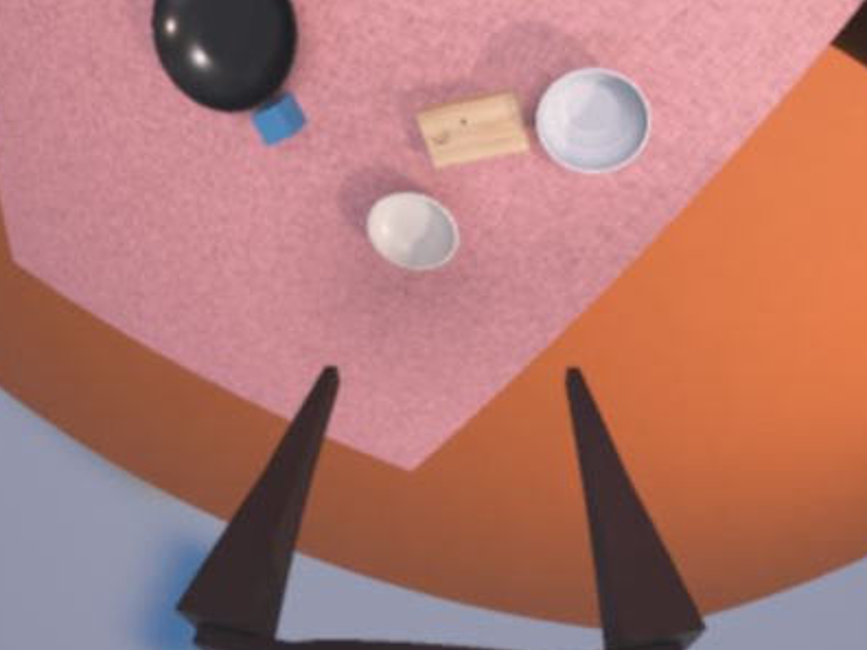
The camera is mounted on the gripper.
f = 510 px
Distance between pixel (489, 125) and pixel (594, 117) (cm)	8.2
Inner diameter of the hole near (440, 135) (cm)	1.6
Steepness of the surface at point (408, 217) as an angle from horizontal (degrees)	1
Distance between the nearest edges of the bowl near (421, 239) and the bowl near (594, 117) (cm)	10.7
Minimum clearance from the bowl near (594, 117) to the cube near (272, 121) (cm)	19.9
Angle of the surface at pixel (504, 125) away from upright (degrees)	90
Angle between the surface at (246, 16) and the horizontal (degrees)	0
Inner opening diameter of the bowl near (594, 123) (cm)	8.0
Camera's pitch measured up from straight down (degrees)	48
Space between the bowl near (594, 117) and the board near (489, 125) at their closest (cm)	1.7
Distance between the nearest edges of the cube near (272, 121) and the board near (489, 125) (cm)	10.4
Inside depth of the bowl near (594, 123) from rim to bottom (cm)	2.9
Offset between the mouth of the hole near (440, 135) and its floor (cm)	0.4
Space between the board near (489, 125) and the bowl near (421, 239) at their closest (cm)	2.6
